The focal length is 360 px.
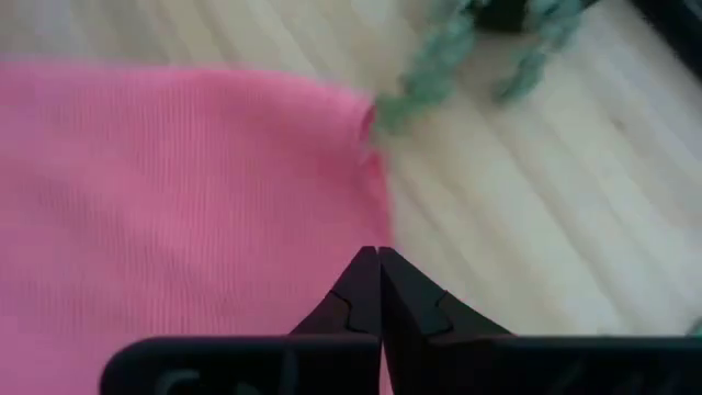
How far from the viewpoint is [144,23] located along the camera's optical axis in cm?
16.6

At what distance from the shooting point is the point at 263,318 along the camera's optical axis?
0.14 meters

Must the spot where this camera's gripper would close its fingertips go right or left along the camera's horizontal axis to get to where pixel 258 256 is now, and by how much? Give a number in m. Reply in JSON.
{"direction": "left", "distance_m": 0.047}

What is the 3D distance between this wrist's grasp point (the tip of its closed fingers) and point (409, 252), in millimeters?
44

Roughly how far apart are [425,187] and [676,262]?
0.13 metres

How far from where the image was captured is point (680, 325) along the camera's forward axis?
158mm

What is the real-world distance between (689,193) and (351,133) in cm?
17.6

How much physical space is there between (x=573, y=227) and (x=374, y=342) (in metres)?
0.16

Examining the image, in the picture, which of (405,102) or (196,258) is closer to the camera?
(196,258)

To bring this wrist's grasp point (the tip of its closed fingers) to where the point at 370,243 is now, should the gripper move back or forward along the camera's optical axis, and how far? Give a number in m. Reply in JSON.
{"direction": "forward", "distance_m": 0.039}

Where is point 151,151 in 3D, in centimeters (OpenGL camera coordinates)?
(-8.2, 2.0, -14.7)

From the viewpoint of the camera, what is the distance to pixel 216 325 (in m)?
0.13

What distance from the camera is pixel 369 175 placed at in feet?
0.52

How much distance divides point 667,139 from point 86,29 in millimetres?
293

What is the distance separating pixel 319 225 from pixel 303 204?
11 mm

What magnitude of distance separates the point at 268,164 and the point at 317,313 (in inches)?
3.72

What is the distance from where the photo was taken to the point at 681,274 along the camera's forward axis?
16.6 cm

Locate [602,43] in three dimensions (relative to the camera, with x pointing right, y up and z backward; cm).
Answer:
(14.4, 8.9, -20.0)

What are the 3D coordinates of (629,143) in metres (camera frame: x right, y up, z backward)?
(0.145, 0.029, -0.183)

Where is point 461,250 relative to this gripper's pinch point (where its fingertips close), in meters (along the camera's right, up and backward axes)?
(0.038, -0.004, -0.045)

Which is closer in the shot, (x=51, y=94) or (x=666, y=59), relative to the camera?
(x=51, y=94)

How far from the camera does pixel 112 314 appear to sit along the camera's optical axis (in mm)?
130

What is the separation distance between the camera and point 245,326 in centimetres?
13.4

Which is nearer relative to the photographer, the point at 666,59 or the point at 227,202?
the point at 227,202

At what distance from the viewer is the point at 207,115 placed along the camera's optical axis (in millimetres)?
151
